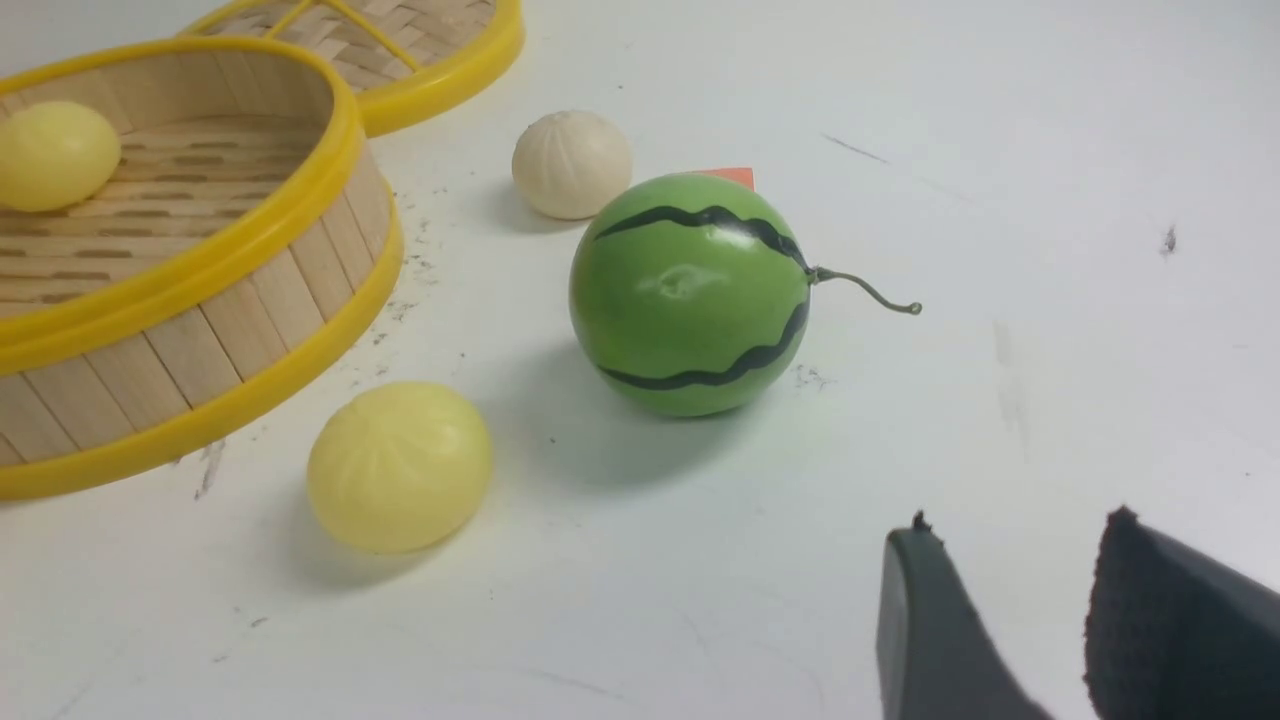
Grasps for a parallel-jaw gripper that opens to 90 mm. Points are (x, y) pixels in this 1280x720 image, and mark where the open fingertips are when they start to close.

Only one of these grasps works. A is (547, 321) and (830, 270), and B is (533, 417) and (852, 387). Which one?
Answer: A

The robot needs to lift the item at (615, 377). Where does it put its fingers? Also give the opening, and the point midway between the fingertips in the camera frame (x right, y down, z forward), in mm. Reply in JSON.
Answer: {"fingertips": [[548, 309], [832, 280]], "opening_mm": 88, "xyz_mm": [9, -25, 278]}

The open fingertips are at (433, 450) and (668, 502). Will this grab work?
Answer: No

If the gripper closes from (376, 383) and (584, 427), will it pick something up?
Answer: No

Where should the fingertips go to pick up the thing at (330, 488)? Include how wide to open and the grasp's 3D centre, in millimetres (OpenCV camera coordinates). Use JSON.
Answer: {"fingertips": [[291, 549], [527, 439]], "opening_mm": 77, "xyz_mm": [-76, 36, 283]}

